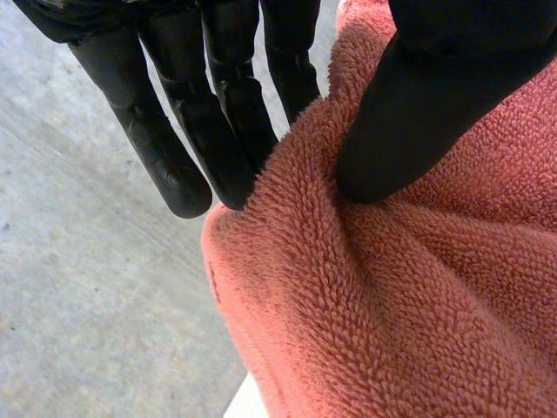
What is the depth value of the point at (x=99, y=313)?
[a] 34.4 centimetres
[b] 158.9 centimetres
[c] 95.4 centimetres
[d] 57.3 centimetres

d

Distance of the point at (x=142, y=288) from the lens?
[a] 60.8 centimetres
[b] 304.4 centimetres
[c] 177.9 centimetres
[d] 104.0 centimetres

a

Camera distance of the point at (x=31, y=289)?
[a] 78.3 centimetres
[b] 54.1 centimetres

b

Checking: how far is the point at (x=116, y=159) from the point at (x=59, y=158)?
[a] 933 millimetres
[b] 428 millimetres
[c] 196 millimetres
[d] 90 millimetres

d

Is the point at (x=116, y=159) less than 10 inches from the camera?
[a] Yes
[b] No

b

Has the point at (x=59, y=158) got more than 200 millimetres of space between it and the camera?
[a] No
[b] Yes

b

